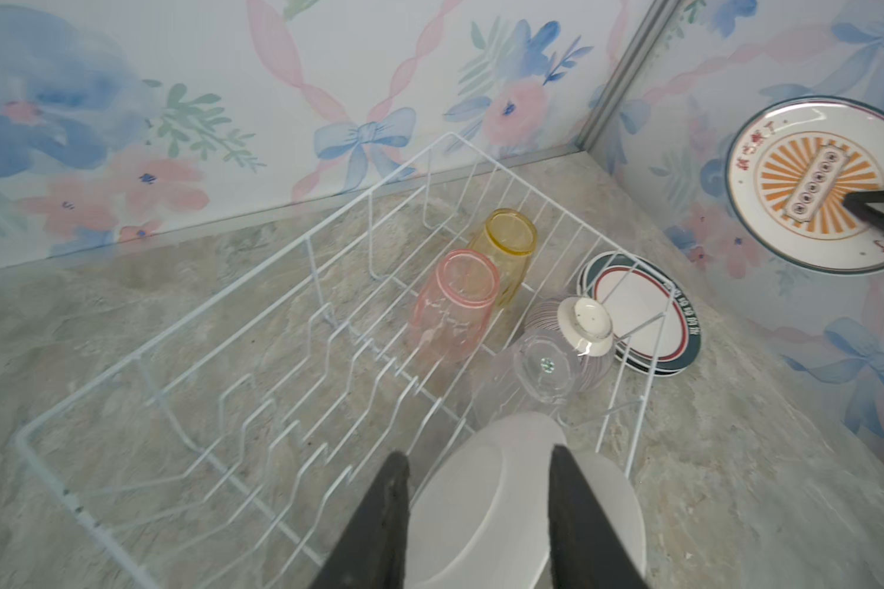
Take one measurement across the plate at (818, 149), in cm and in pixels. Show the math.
True span ≈ 16.5 cm
Edge pixels: (796, 263), (857, 103)
Apparent span = sqrt((857 - 796)^2 + (263 - 103)^2) = 171 px
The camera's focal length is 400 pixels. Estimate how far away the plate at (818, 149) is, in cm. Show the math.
Depth = focal length * true span / apparent span = 400 * 16.5 / 171 = 38.6 cm
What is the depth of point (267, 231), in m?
0.476
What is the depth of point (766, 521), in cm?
45.0
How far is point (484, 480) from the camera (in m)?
0.270
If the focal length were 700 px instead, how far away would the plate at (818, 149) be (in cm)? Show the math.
Depth = focal length * true span / apparent span = 700 * 16.5 / 171 = 67.5 cm
